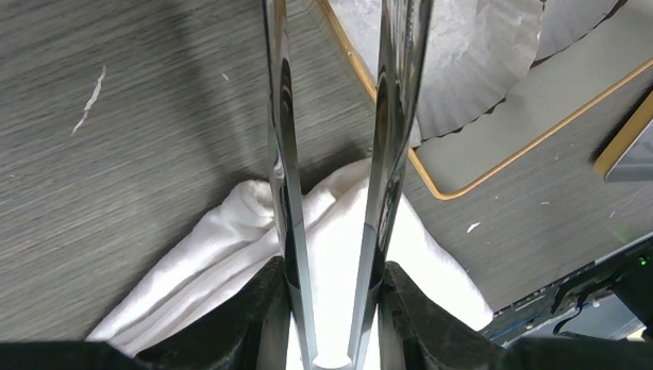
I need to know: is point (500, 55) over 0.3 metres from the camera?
Nope
